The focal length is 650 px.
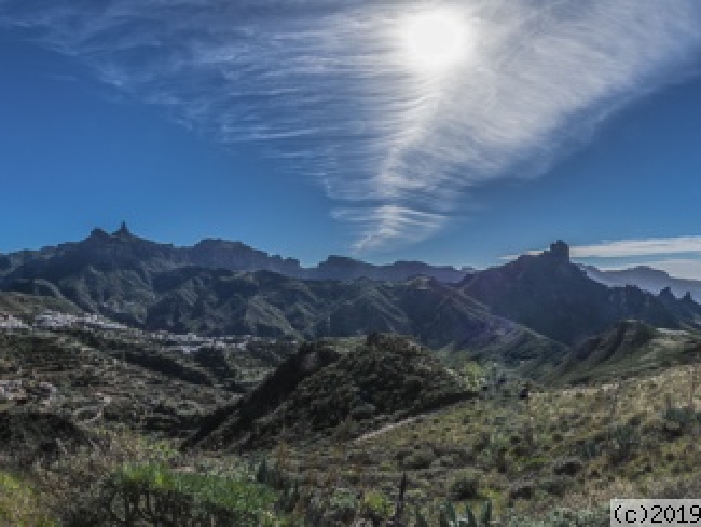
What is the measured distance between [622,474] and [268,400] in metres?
59.5

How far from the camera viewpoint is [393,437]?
130 feet

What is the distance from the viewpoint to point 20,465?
11640 mm

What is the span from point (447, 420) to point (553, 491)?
2484 centimetres

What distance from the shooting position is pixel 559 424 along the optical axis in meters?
30.1

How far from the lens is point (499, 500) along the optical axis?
16.9 m

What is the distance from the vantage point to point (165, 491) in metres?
6.51

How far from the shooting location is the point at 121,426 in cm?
1055

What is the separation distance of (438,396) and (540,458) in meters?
28.2

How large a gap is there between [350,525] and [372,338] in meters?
65.5

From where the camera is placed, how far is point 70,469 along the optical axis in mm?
8025

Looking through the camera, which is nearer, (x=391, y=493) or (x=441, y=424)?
(x=391, y=493)

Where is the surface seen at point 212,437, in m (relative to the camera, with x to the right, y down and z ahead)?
(-13.95, 17.92, 68.78)

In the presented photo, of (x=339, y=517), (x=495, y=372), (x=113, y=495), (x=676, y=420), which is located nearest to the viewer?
(x=113, y=495)

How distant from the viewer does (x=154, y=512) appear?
260 inches

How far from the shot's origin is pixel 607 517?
27.7 feet

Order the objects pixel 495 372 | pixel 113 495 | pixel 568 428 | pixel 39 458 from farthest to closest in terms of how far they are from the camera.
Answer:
pixel 495 372
pixel 568 428
pixel 39 458
pixel 113 495

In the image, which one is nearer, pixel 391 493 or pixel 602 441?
pixel 391 493

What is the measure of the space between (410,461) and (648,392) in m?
14.5

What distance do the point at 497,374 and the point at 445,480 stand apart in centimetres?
4401

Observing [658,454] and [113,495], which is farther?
[658,454]

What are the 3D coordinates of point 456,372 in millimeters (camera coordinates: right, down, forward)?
(10148, 10344, 61108)

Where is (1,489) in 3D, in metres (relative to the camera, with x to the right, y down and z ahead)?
(-4.62, 3.01, 9.17)
